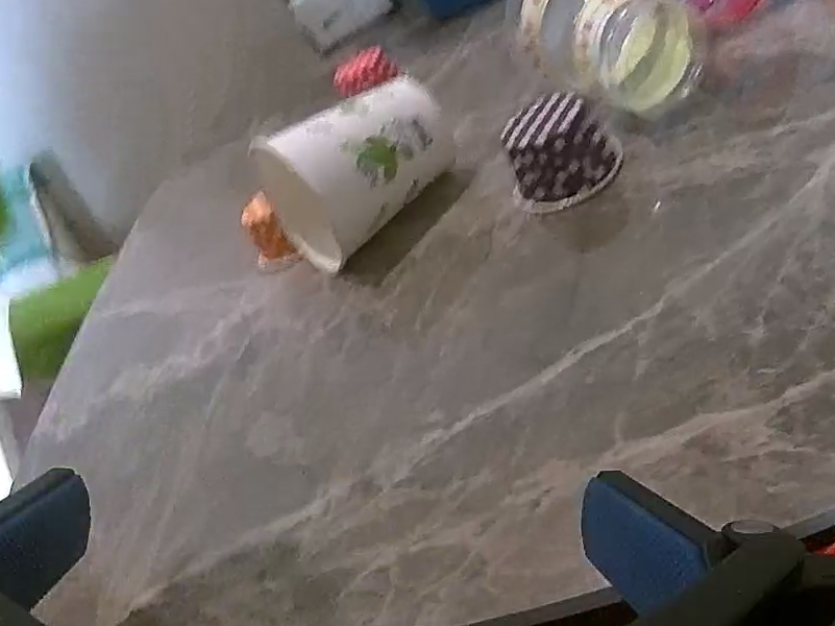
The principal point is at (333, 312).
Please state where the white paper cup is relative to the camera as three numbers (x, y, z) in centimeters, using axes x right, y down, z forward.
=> (0.8, -5.1, 33.8)
